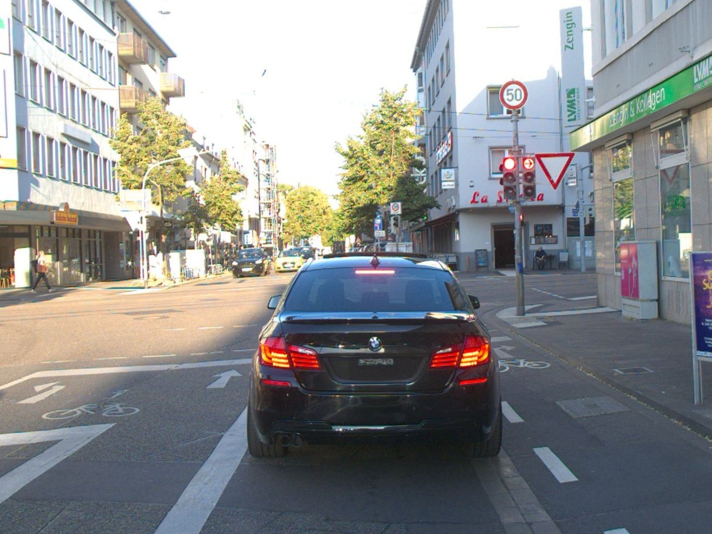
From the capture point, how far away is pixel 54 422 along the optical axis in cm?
820

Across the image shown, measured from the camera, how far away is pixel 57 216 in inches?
1452

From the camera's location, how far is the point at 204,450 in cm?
683

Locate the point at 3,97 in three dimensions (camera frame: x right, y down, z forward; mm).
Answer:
(-14395, -6610, 36426)

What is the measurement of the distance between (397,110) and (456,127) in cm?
412

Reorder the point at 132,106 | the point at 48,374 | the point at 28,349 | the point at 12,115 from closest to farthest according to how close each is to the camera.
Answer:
the point at 48,374
the point at 28,349
the point at 12,115
the point at 132,106

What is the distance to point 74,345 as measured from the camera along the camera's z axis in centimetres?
1492

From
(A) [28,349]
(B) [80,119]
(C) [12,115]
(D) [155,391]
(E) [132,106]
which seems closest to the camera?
(D) [155,391]

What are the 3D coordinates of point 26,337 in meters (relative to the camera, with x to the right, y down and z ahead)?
(-6.11, 1.24, 16.61)

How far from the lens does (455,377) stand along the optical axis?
5.67m

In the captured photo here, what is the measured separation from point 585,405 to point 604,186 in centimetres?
1080

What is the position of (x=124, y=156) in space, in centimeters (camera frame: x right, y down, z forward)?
(-1180, -541, 4533)

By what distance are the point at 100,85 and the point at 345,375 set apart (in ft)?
156

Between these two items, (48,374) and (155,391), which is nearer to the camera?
(155,391)

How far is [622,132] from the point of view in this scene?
16.1m

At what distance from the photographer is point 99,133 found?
49.6 meters

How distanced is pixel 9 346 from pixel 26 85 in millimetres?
26411

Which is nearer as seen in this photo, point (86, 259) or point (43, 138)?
point (43, 138)

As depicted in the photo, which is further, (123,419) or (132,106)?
(132,106)

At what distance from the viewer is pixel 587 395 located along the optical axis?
8.68 metres

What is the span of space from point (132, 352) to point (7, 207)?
26077 mm

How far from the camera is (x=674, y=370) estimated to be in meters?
9.27

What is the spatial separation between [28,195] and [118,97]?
650 inches
